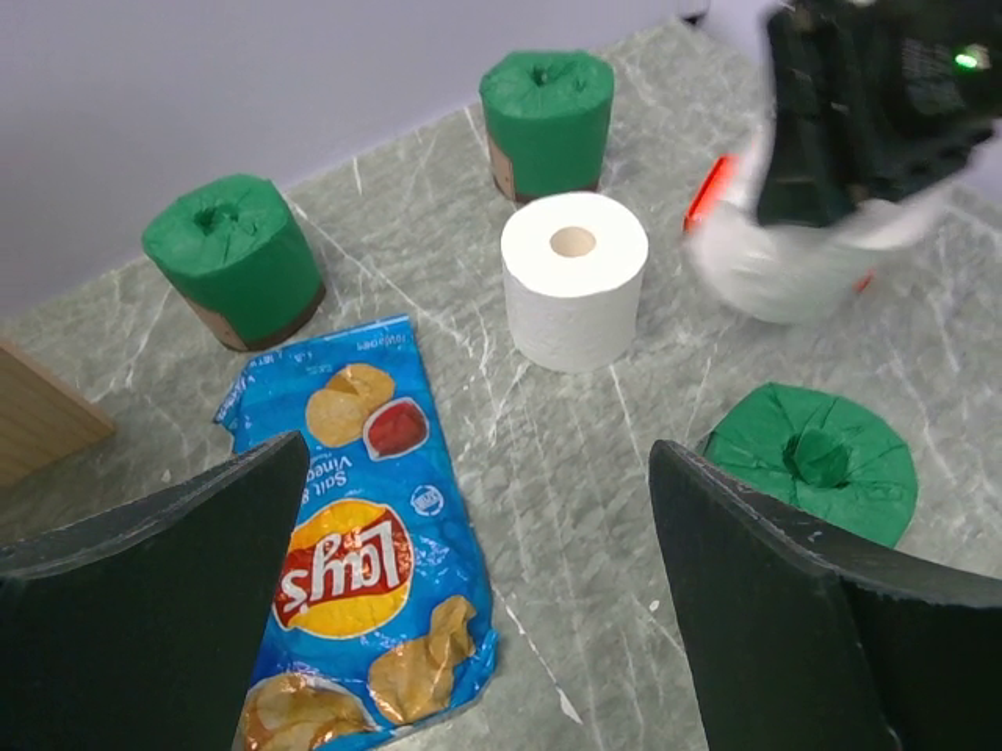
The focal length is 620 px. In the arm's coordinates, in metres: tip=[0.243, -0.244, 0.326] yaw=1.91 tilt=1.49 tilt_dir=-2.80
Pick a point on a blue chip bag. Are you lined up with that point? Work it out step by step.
Blue chip bag: at (353, 548)
Going straight down, the gripper lands at: (515, 674)
Gap right in the picture ≈ -0.114 m
Gap up in the picture ≈ 0.079 m
Picture right, in the arm's axes = (cos(yaw), sin(yaw)) = (cos(1.91), sin(1.91)) = (-0.333, 0.943)
Picture up, in the arm's axes = (-sin(yaw), cos(yaw)) = (-0.943, -0.333)
Move = gap right × picture right + gap up × picture up = -0.114 × (-0.333, 0.943) + 0.079 × (-0.943, -0.333) = (-0.037, -0.134) m
Goal = tip + move = (0.243, -0.244) + (-0.037, -0.134) = (0.206, -0.378) m
Distance to move = √((-0.037)² + (-0.134)²) = 0.139 m
Lined up (within 0.02 m)? 0.139 ≥ 0.02, so no
